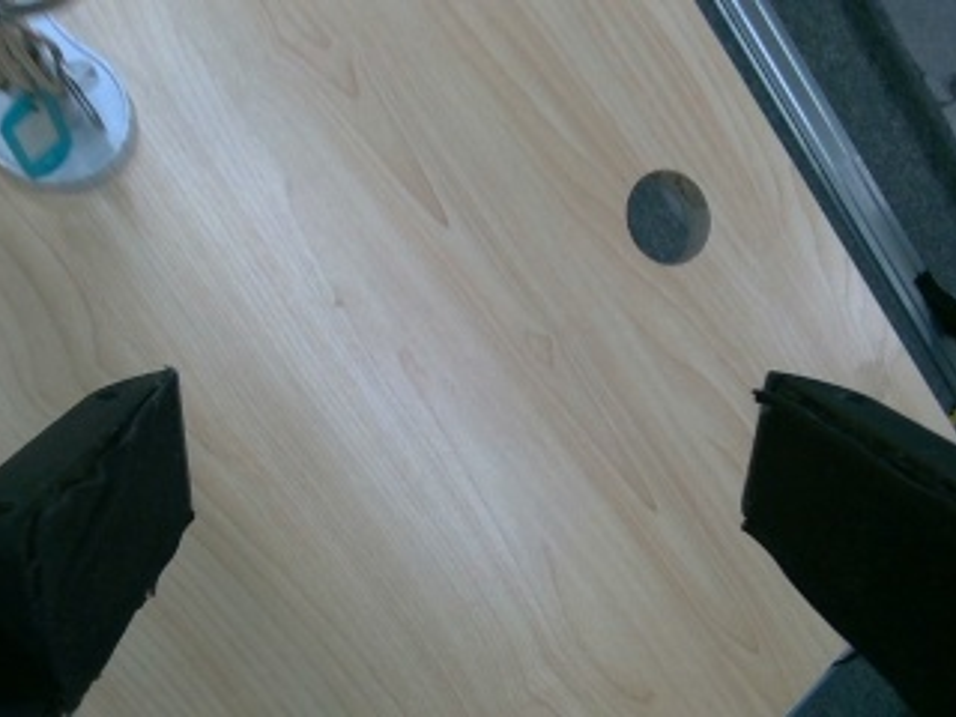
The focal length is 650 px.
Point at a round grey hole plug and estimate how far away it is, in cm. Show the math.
Position in the image: (670, 216)
Edge pixels: (669, 171), (669, 264)
Apparent span = 264 - 171 = 93 px
Real span ~ 4.9 cm
Depth = focal length * real span / apparent span = 650 * 4.9 / 93 = 34.2 cm
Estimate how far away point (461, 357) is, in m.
0.306
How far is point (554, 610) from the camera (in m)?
0.314
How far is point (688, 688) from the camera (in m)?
0.332
